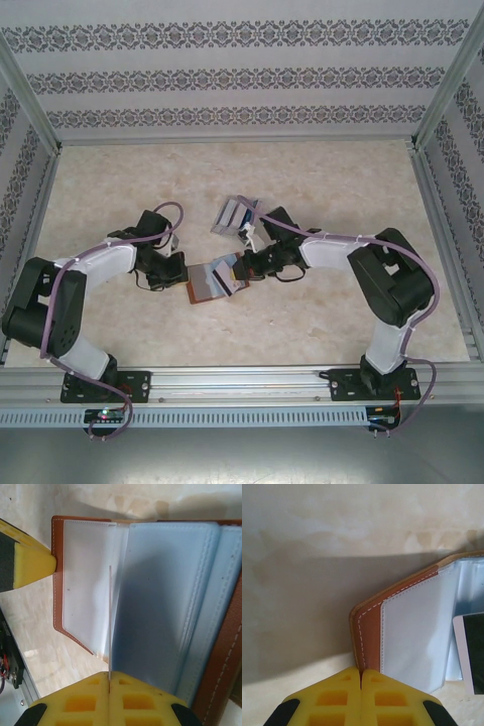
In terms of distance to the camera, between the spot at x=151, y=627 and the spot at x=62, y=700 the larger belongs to the spot at x=151, y=627.
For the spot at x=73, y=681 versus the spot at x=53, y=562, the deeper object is the spot at x=73, y=681.
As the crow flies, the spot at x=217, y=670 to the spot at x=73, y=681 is 15.8cm.
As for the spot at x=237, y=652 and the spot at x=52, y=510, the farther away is the spot at x=52, y=510.
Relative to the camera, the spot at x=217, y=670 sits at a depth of 8.2cm.
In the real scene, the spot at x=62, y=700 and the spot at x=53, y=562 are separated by 12.6cm, point to point.
